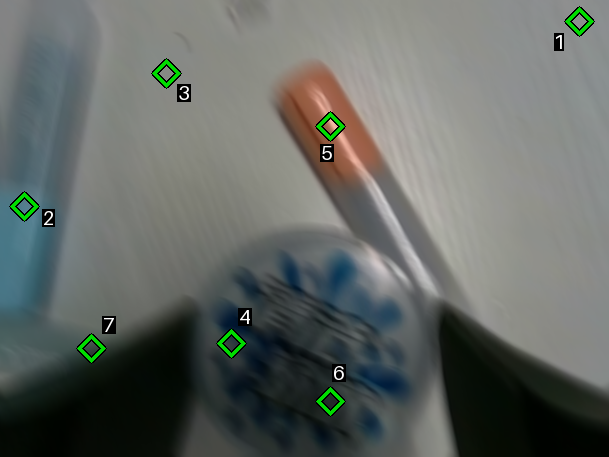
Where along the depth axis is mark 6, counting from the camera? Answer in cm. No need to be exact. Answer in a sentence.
Judging by eye, mark 6 is 12 centimetres from the camera.

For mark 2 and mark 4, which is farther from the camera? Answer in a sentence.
Comparing mark 4 and mark 2, the more distant object is mark 2.

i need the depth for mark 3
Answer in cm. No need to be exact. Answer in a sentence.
Along the camera's viewing axis, mark 3 is 20 centimetres out.

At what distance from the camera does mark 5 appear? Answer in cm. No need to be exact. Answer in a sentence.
In this image, the depth of mark 5 is roughly 18 centimetres.

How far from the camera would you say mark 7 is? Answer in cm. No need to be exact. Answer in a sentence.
Measured from the camera, mark 7 is 19 centimetres away.

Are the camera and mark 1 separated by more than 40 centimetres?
no

